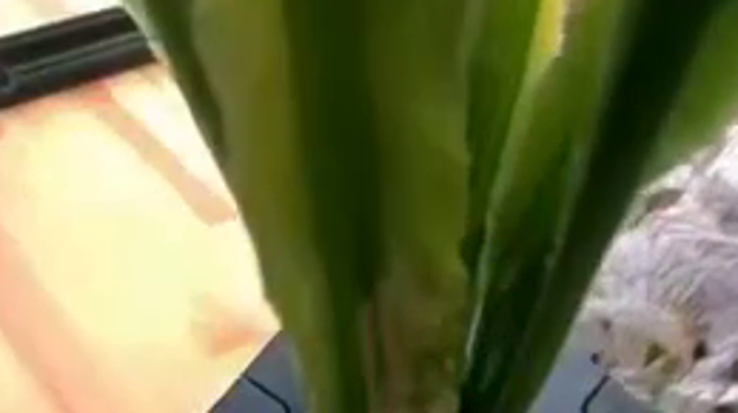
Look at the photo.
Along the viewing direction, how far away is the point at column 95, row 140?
It's 67.0 cm away.
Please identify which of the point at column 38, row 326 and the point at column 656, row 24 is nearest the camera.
Closer: the point at column 656, row 24
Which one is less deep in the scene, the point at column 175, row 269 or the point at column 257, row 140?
The nearer one is the point at column 257, row 140.
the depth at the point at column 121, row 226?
60.0 cm from the camera.
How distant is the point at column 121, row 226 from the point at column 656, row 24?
Roughly 56.8 cm in a straight line.
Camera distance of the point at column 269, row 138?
Depth: 6.3 cm.
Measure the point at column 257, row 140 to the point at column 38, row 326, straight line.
50.5 cm or so.
